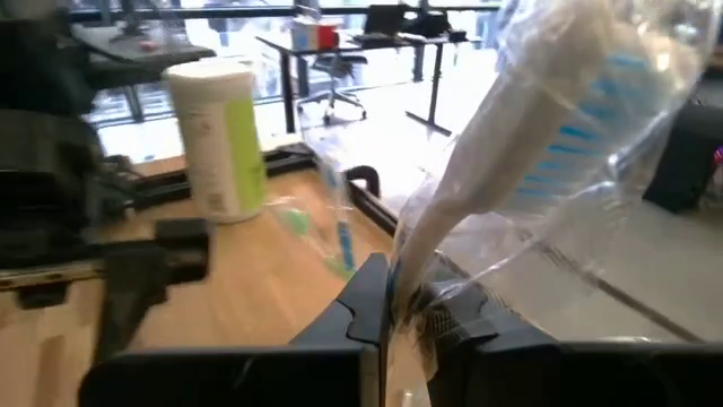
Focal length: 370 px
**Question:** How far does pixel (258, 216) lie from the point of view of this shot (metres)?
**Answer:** 0.560m.

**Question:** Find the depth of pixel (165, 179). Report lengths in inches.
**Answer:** 24.1in.

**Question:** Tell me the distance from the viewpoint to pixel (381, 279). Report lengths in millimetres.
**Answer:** 85mm.

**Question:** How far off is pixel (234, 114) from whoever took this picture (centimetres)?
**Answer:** 46.8cm.

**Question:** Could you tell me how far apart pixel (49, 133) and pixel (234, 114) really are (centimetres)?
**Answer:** 30.5cm.

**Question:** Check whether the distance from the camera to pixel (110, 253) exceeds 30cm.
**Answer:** Nope.

